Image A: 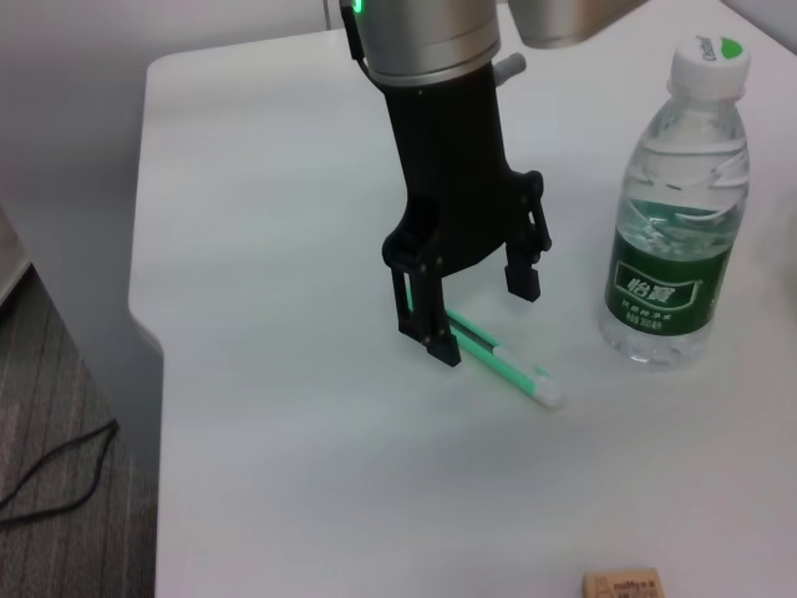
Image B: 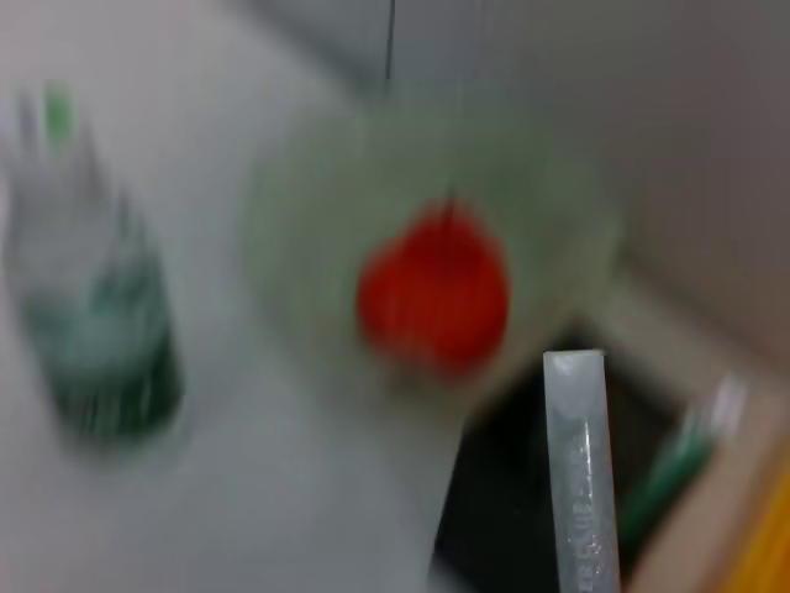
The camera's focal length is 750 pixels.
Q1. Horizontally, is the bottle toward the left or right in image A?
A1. Right.

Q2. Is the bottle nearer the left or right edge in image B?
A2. Left.

